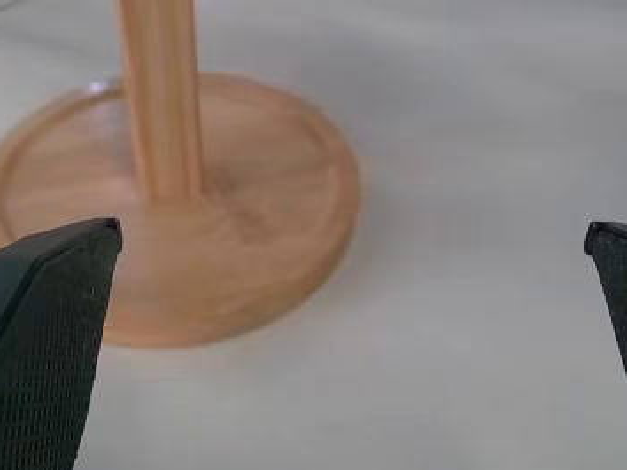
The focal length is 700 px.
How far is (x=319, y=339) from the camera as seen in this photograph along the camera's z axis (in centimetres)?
20.5

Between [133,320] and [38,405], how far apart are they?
5.10 inches

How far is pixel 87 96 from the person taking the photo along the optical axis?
0.861ft

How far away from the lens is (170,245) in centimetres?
21.8

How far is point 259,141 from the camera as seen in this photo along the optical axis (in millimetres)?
257

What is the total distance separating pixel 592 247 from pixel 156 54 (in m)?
0.13

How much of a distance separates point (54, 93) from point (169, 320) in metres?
0.13

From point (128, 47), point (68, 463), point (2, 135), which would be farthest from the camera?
point (2, 135)

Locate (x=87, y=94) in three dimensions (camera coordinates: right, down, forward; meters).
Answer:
(-0.086, -0.054, 0.263)

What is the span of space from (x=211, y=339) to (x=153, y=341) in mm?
17

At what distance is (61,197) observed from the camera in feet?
0.75

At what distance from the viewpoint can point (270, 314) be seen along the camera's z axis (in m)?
0.21

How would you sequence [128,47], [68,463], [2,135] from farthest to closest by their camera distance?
[2,135]
[128,47]
[68,463]

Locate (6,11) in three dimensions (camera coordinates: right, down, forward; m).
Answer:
(-0.147, -0.107, 0.324)

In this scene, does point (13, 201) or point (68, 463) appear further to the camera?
point (13, 201)

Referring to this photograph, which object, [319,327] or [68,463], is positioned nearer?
[68,463]

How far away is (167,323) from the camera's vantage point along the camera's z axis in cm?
20.2

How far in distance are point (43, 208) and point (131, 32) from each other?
2.83 inches

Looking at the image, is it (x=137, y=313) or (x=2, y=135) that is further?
(x=2, y=135)

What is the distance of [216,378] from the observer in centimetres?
19.5

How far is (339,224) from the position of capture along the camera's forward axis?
229 millimetres

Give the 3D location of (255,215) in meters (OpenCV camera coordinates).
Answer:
(-0.019, -0.007, 0.230)

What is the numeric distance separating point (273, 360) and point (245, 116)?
0.346ft
